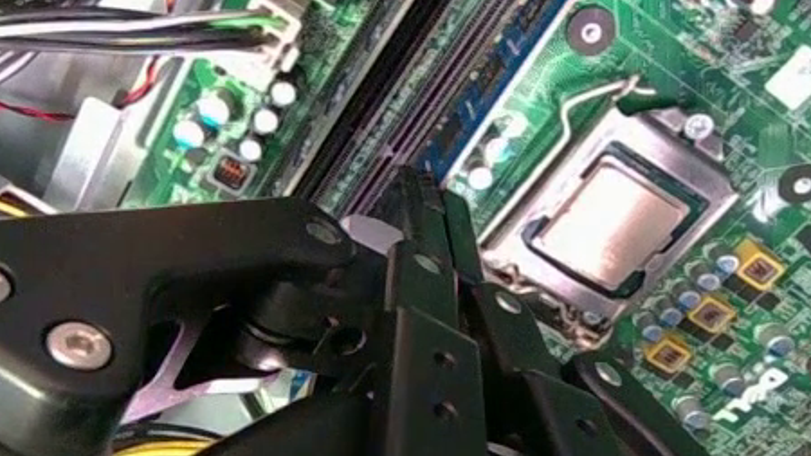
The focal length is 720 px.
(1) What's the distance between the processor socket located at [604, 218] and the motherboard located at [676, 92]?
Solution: Roughly 3.7 centimeters.
